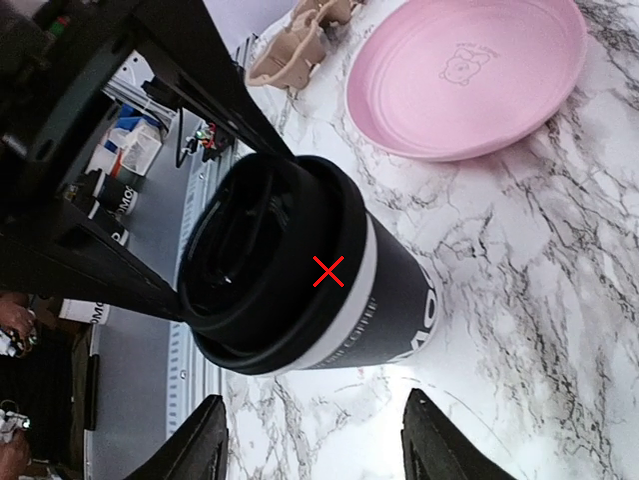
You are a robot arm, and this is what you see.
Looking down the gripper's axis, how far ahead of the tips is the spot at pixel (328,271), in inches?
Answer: 0.9 inches
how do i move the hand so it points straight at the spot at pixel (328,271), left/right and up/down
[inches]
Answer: 0.2 inches to the right, 1.4 inches up
